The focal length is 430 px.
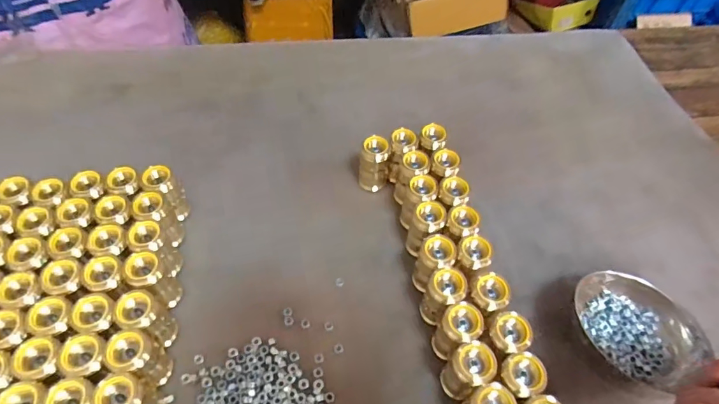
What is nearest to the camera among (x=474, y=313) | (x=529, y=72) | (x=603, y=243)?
(x=474, y=313)

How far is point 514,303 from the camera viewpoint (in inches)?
16.31

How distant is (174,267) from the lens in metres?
0.415

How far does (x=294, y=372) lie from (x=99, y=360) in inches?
5.84

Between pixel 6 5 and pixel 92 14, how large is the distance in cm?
10.1

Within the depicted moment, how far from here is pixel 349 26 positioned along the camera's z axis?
1341 mm

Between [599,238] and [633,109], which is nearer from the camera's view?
[599,238]

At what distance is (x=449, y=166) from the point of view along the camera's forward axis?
1.439 ft

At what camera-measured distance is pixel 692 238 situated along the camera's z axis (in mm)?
445

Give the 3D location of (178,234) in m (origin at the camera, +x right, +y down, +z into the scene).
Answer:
(-0.181, 0.032, 0.430)

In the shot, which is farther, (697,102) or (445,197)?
(697,102)

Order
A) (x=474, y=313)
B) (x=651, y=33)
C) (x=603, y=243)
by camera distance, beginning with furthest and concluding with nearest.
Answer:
(x=651, y=33), (x=603, y=243), (x=474, y=313)

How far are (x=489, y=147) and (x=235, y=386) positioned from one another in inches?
14.36

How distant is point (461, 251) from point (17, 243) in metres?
0.380

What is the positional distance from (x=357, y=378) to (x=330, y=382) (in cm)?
2.4

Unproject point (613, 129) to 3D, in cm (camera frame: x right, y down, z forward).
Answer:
(31.6, -9.1, 53.4)

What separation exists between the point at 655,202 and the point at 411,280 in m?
0.293

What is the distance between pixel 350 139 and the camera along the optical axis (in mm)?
521

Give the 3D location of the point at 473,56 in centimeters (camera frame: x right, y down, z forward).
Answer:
(16.3, -20.8, 61.2)

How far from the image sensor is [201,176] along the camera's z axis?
48.5cm

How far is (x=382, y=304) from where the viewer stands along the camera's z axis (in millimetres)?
404

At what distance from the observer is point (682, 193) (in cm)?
48.4

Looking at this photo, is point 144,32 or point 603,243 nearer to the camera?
point 603,243
